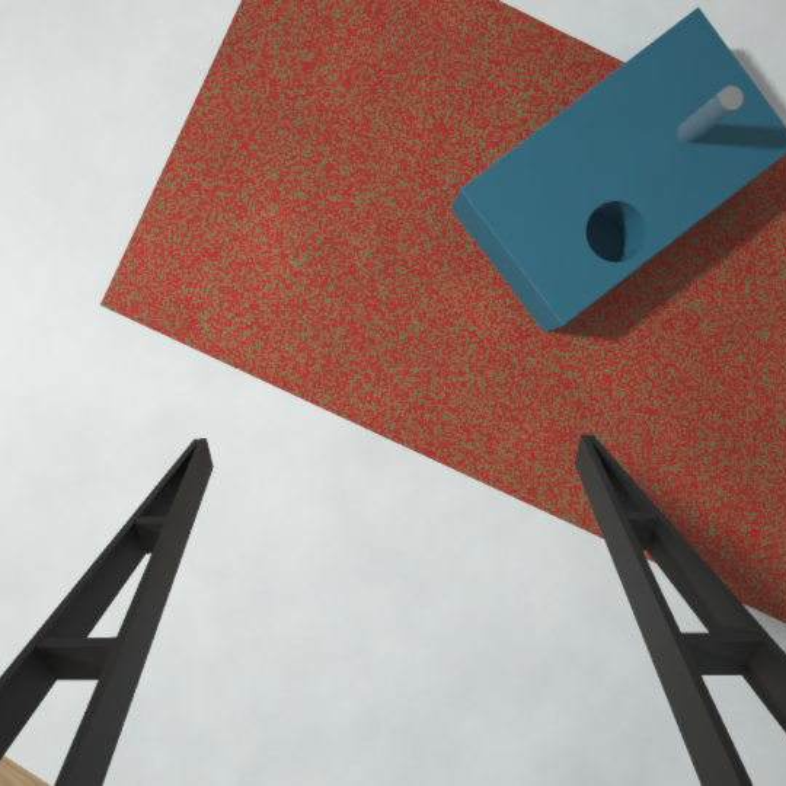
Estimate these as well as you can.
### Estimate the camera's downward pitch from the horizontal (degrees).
87 degrees.

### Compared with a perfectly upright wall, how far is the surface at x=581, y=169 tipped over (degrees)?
90 degrees.

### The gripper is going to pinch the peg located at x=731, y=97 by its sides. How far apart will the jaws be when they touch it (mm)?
9 millimetres.

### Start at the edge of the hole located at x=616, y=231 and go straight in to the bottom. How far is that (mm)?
25 millimetres.

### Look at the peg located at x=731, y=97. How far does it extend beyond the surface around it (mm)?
31 millimetres.

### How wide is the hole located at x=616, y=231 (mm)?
27 millimetres.

